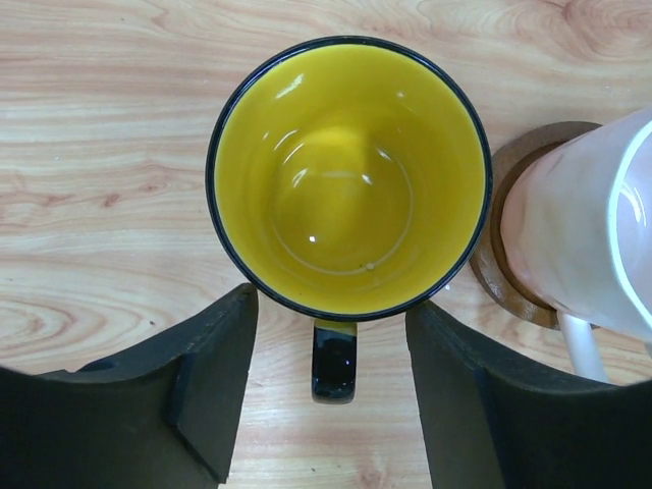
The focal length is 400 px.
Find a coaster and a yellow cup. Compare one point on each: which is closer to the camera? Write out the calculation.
Coaster: pixel (496, 267), depth ≈ 20.6 cm
Yellow cup: pixel (348, 175), depth ≈ 18.5 cm
Compare the depths: 18.5 < 20.6
Closer: yellow cup
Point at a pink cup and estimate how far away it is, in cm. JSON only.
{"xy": [581, 229], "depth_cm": 13.2}
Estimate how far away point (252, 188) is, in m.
0.156
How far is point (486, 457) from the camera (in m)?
0.072
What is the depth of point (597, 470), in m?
0.047
